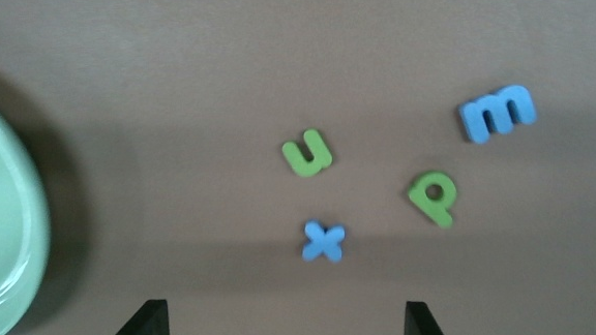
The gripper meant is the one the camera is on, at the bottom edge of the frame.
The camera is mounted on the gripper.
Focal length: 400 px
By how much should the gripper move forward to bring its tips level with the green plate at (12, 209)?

8.9 cm more.

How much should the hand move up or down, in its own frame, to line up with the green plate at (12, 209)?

The TCP, moving up or down in the gripper frame to center on the green plate at (12, 209), needs to go 3.1 cm up.

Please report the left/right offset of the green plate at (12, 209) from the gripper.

For the green plate at (12, 209): 17.8 cm to the left.

